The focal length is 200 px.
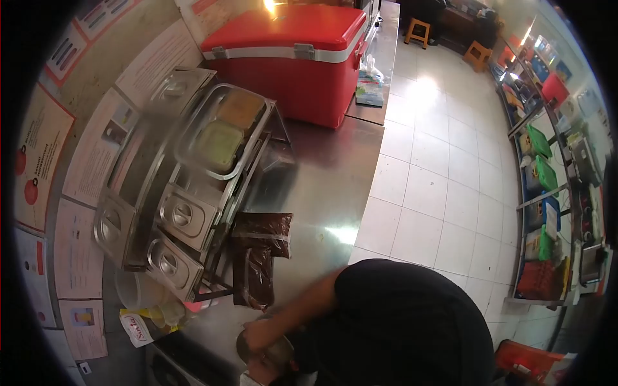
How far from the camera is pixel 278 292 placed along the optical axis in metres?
1.23

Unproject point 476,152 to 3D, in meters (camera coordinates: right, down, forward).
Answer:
(1.652, -0.482, 1.502)

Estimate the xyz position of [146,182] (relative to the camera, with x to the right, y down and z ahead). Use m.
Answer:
(-0.390, -0.037, 0.329)

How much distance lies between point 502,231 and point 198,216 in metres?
2.15

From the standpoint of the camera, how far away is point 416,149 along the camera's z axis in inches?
62.84

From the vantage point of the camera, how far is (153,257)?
0.36m

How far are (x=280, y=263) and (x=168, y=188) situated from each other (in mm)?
922

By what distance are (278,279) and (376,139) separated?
39.83 inches

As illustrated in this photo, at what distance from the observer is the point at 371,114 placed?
723 millimetres

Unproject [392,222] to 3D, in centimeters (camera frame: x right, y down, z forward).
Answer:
(56.9, 18.0, 140.8)

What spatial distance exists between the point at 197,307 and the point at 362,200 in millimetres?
658

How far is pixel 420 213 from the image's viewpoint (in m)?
1.39

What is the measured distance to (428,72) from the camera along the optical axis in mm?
1976

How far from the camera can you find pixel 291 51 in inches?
15.36

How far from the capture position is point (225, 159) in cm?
40.9

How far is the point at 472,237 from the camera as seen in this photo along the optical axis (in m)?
1.28

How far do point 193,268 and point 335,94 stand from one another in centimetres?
61.8
